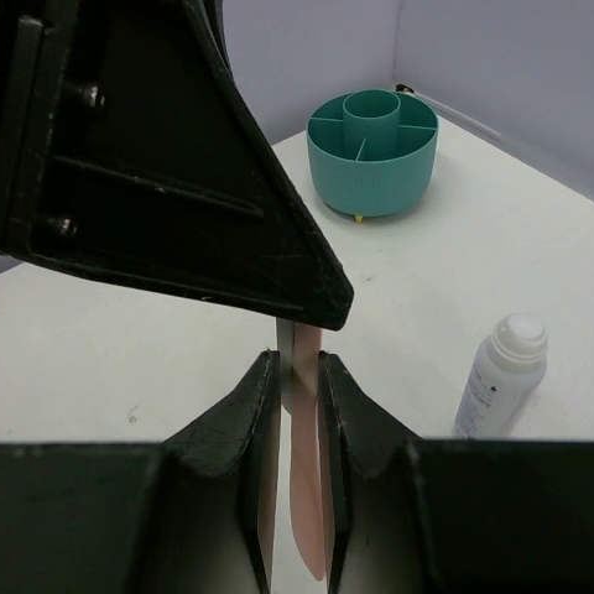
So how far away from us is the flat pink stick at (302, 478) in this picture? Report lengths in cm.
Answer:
Approximately 15.0 cm.
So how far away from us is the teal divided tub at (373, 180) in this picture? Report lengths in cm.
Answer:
Approximately 52.1 cm.
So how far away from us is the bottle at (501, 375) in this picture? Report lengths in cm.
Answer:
Approximately 30.2 cm.
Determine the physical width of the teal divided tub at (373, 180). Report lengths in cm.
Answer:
Approximately 13.9 cm.
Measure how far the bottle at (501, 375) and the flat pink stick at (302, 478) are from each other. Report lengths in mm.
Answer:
Approximately 196 mm.
